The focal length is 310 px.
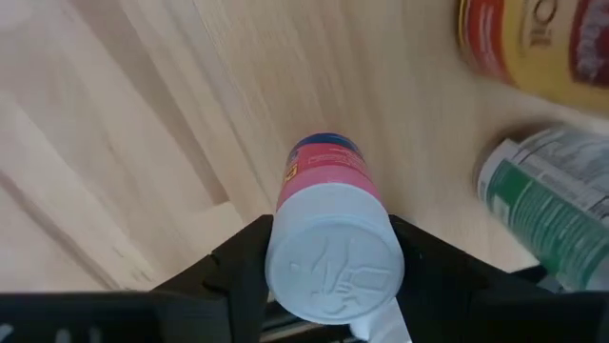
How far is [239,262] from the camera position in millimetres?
70

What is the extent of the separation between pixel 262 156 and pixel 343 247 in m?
0.15

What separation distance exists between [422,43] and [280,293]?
13.5 cm

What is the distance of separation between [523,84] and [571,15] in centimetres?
3.2

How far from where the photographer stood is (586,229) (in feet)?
0.39

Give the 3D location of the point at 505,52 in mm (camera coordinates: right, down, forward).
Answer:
(74, -44, 112)

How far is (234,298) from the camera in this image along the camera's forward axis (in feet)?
0.21

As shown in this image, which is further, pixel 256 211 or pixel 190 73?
pixel 256 211

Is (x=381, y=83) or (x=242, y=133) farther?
(x=242, y=133)

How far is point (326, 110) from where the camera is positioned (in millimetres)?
166

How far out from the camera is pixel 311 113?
0.17m

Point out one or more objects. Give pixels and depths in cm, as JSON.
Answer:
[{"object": "green-labelled bottle", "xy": [551, 199], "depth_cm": 13.3}, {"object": "white cap", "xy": [335, 252], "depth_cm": 8.1}, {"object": "amber bottle", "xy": [538, 43], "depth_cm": 9.6}]

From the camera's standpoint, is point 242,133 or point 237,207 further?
point 237,207

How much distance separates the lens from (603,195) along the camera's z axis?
0.383 feet

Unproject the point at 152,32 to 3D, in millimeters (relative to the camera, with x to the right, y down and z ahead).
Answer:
(-89, -83, 181)

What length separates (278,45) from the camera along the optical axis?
0.15m

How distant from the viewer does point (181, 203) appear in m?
0.24

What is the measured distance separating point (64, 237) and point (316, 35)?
25.0cm
